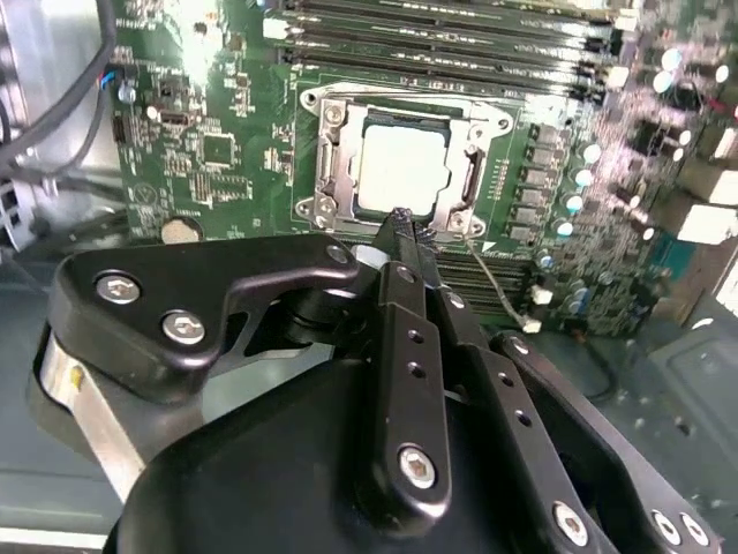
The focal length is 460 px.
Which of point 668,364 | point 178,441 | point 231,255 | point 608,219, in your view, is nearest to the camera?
point 178,441

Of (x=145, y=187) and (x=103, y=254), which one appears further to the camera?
(x=145, y=187)

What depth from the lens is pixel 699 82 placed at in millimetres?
210

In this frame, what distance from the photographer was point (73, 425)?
0.260 ft

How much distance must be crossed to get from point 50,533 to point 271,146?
177 millimetres

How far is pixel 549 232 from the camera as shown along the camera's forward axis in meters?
0.250

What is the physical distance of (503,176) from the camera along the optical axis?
0.234 m

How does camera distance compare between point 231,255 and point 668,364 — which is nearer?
point 231,255

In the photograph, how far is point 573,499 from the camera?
2.69 inches

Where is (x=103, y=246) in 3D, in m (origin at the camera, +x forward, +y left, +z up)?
(0.272, 0.158, 0.017)

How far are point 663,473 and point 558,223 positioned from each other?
0.414ft

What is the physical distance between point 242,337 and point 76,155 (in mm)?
215

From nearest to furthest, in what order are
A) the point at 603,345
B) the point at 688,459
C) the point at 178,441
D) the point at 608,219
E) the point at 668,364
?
the point at 178,441
the point at 688,459
the point at 668,364
the point at 608,219
the point at 603,345

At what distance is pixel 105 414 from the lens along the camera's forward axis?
0.068 metres

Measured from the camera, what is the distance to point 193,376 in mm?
70

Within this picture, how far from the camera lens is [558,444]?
96 mm

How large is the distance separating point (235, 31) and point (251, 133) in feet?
0.148

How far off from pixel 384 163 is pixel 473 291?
0.094 meters

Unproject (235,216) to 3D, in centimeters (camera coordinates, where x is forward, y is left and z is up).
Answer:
(24.8, 7.1, 3.2)

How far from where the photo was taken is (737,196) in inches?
8.24

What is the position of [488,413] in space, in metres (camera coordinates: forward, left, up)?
(0.083, -0.022, -0.025)

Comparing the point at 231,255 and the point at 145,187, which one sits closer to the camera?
the point at 231,255

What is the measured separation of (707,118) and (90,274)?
0.266 meters
